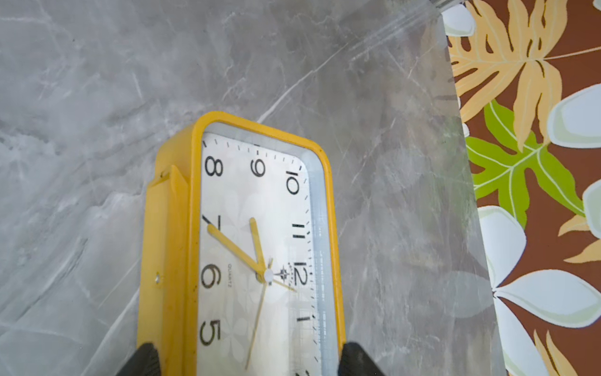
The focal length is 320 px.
Is it the case that the surface at <541, 190> is closer to the camera than the surface at <369, 102>? (Y/N) N.
The surface at <573, 94> from the surface at <541, 190>, distance? 5.0 inches.
Depth estimate for the surface at <488, 90>, please. 22.3 inches.
Depth-wise, which is further back, the surface at <14, 175> or the surface at <523, 41>? The surface at <523, 41>.
How far from the camera would you say the surface at <169, 91> is? 7.0 inches.
